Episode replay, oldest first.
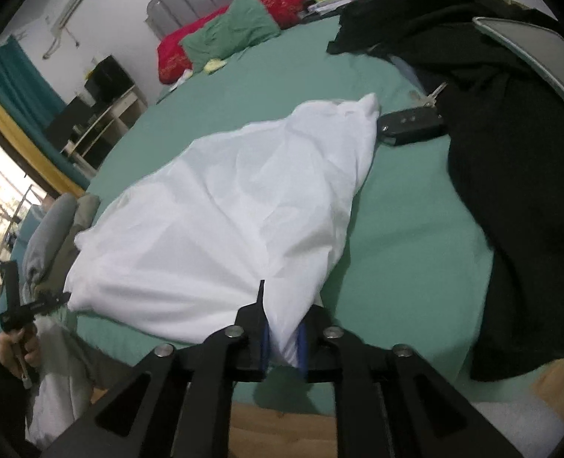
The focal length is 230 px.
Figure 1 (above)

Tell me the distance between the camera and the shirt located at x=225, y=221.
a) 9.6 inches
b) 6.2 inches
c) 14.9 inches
b) 6.2 inches

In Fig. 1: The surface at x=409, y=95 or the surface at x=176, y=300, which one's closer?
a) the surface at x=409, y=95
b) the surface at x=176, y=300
b) the surface at x=176, y=300

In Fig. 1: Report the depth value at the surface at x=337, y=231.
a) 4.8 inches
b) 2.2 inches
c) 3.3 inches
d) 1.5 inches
a) 4.8 inches

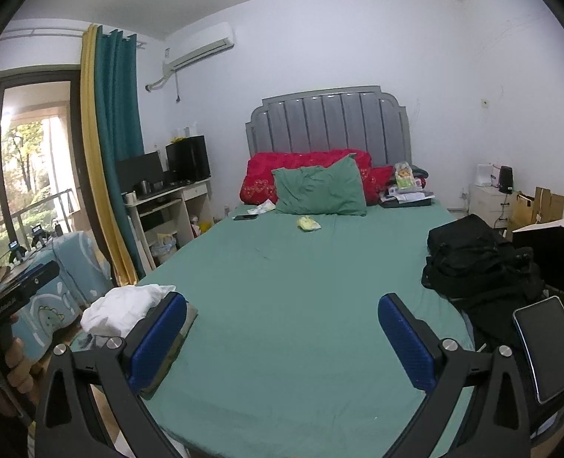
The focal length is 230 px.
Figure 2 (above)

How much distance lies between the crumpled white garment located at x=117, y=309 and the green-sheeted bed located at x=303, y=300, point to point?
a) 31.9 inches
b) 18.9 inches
b) 18.9 inches

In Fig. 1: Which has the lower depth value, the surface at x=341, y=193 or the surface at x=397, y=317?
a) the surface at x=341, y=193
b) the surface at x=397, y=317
b) the surface at x=397, y=317

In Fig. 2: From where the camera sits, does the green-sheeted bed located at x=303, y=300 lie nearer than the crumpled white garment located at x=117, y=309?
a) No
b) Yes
a) No

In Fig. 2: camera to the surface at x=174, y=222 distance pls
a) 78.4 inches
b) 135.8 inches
a) 78.4 inches

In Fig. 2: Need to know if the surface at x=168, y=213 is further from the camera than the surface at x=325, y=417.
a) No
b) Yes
b) Yes

